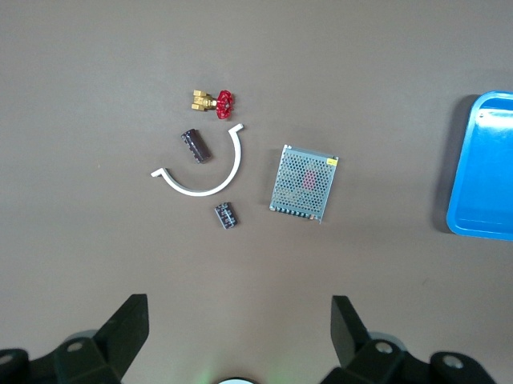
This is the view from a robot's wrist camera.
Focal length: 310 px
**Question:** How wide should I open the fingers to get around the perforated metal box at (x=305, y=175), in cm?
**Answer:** around 10.0 centimeters

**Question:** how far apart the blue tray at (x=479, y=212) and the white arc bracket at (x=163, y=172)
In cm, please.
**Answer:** around 61.9 centimeters

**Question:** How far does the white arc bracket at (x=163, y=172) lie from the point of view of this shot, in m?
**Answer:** around 0.594 meters

